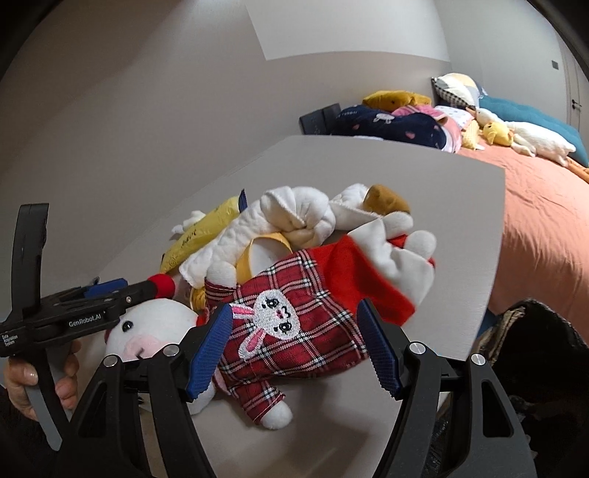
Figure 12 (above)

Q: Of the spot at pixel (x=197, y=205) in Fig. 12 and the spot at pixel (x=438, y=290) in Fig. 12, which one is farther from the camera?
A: the spot at pixel (x=197, y=205) in Fig. 12
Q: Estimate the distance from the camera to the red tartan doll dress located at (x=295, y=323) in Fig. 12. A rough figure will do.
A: 128 millimetres
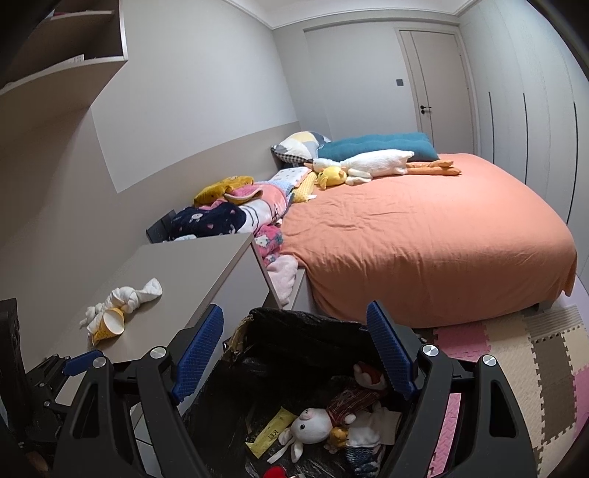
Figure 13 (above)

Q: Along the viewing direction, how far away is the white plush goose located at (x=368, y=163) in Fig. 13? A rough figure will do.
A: 1440 millimetres
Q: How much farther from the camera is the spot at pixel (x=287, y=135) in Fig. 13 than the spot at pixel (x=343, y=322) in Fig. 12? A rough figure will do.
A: 2098 millimetres
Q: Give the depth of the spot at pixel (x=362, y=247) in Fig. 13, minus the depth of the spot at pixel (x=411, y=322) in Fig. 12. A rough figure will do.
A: 742 millimetres
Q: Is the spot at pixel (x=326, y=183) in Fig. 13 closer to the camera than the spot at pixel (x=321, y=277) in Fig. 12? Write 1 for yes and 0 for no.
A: 0
